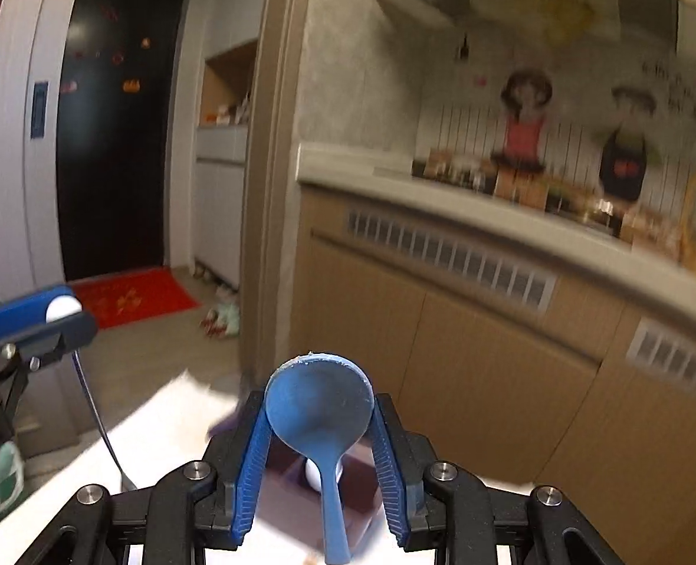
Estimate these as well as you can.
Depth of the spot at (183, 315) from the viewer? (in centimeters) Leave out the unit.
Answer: 177.9
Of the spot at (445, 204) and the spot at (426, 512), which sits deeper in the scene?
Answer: spot at (445, 204)
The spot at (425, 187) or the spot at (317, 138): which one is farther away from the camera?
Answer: spot at (317, 138)
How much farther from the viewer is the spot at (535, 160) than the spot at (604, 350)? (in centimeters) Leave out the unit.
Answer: 54.8
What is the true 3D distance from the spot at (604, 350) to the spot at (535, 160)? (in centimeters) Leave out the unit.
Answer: 79.9
